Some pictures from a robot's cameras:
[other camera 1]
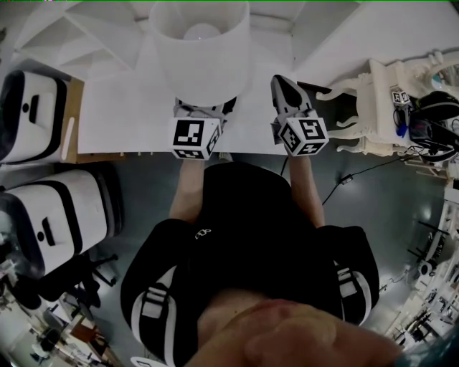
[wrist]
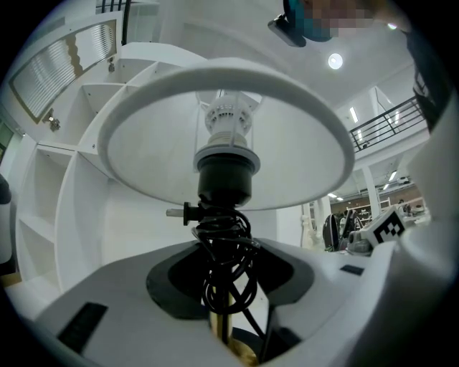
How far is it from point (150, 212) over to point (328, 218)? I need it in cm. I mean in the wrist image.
138.6 cm
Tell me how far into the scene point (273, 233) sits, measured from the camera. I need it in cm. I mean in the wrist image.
39.5 cm
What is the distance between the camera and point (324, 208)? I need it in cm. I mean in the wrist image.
113.6 cm
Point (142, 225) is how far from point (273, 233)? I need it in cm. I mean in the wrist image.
55.1 cm
